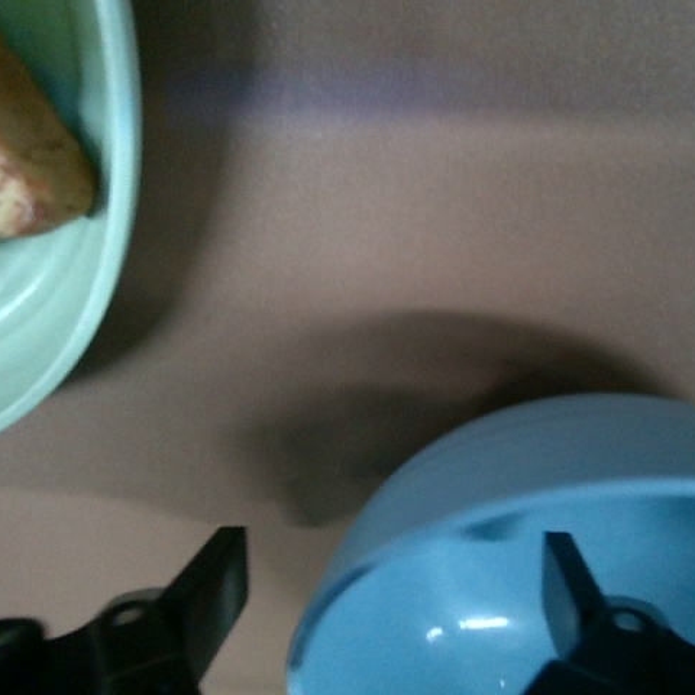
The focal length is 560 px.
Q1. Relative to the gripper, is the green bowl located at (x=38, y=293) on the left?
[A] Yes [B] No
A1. A

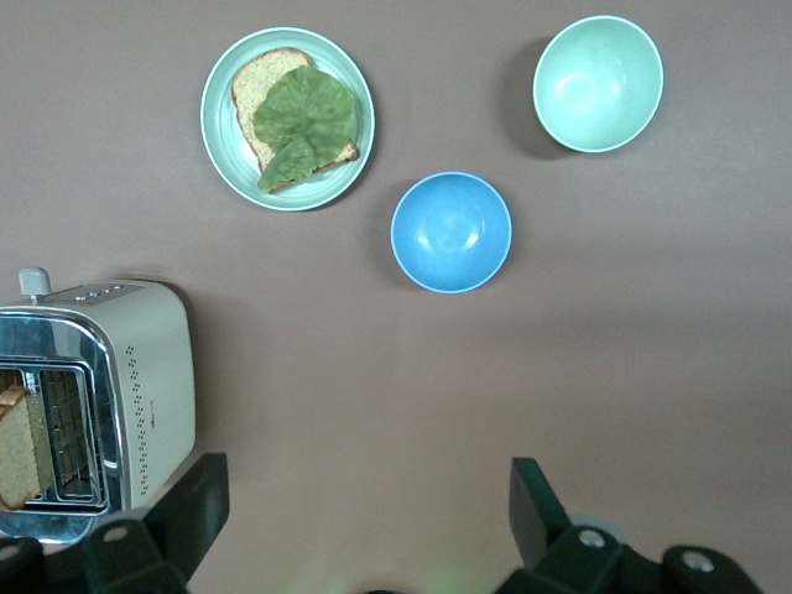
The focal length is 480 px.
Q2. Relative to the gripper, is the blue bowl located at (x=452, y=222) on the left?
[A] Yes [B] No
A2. B

